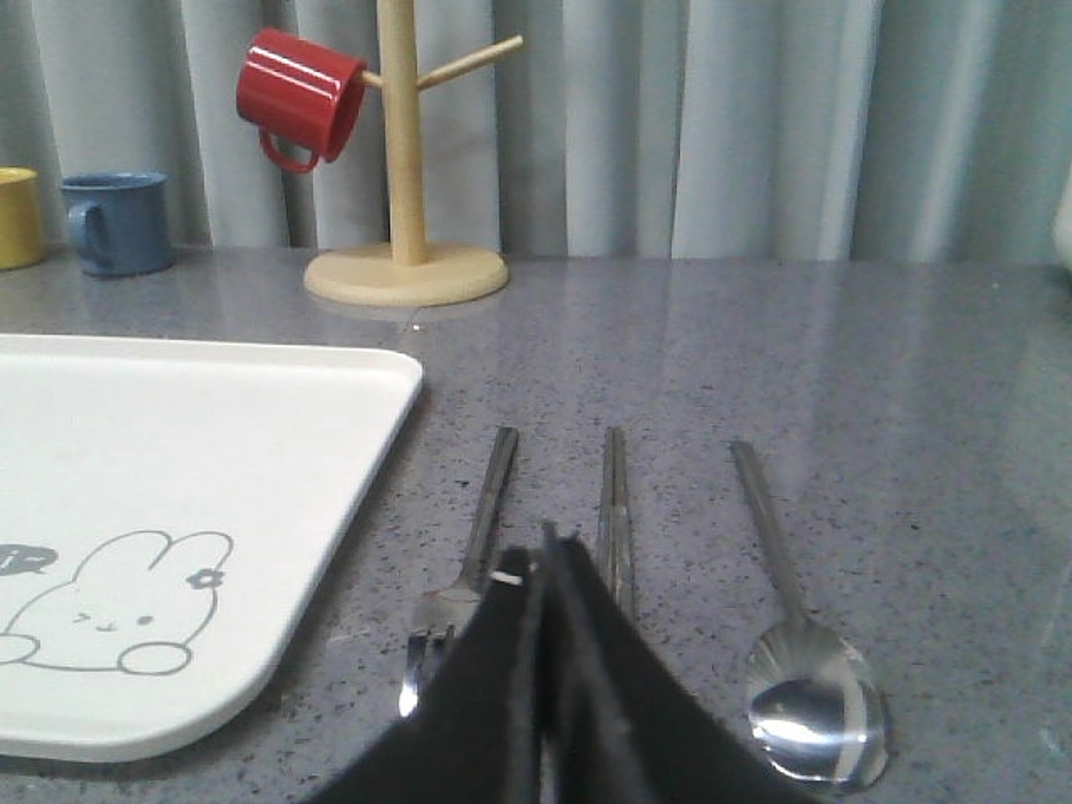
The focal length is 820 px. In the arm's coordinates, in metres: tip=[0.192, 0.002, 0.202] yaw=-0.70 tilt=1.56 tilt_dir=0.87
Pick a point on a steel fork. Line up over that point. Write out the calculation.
Steel fork: at (469, 555)
Where the gripper would land: below the picture
Offset right in the picture ≈ -0.029 m
Offset up in the picture ≈ 0.145 m
Picture right, in the arm's axes = (cos(yaw), sin(yaw)) = (cos(-0.70), sin(-0.70)) = (0.765, -0.644)
Picture up, in the arm's axes = (-sin(yaw), cos(yaw)) = (0.644, 0.765)
Move = offset right × picture right + offset up × picture up = -0.029 × (0.765, -0.644) + 0.145 × (0.644, 0.765) = (0.071, 0.130) m
New position = tip + move = (0.192, 0.002) + (0.071, 0.130) = (0.263, 0.132) m
Distance to move = √(0.071² + 0.130²) = 0.148 m
Lined up already (within 0.02 m)? 0.148 ≥ 0.02, so no
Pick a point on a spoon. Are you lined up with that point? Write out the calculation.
Spoon: at (794, 645)
Where the gripper would land: below the picture
Offset right in the picture ≈ 0.071 m
Offset up in the picture ≈ 0.107 m
Picture right, in the arm's axes = (cos(yaw), sin(yaw)) = (cos(-0.70), sin(-0.70)) = (0.765, -0.644)
Picture up, in the arm's axes = (-sin(yaw), cos(yaw)) = (0.644, 0.765)
Move = offset right × picture right + offset up × picture up = 0.071 × (0.765, -0.644) + 0.107 × (0.644, 0.765) = (0.123, 0.036) m
New position = tip + move = (0.192, 0.002) + (0.123, 0.036) = (0.315, 0.038) m
Distance to move = √(0.123² + 0.036²) = 0.128 m
Lined up (within 0.02 m)? 0.128 ≥ 0.02, so no
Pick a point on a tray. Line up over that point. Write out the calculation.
Tray: at (185, 486)
Where the gripper would land: below the picture
Offset right in the picture ≈ -0.146 m
Offset up in the picture ≈ 0.196 m
Picture right, in the arm's axes = (cos(yaw), sin(yaw)) = (cos(-0.70), sin(-0.70)) = (0.765, -0.644)
Picture up, in the arm's axes = (-sin(yaw), cos(yaw)) = (0.644, 0.765)
Move = offset right × picture right + offset up × picture up = -0.146 × (0.765, -0.644) + 0.196 × (0.644, 0.765) = (0.015, 0.244) m
New position = tip + move = (0.192, 0.002) + (0.015, 0.244) = (0.207, 0.246) m
Distance to move = √(0.015² + 0.244²) = 0.244 m
Lined up already (within 0.02 m)? 0.244 ≥ 0.02, so no
